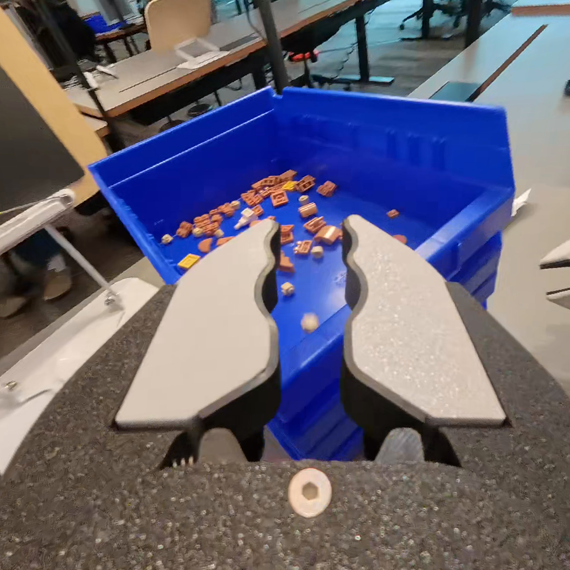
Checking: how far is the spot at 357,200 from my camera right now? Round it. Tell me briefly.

Depth: 35 cm.

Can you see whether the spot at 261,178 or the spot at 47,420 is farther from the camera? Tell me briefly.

The farther one is the spot at 261,178.

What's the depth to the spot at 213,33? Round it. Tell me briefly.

Maybe 204 cm.

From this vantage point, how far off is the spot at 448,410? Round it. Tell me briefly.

6 cm, roughly.

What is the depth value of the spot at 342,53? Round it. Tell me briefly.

350 cm, roughly.

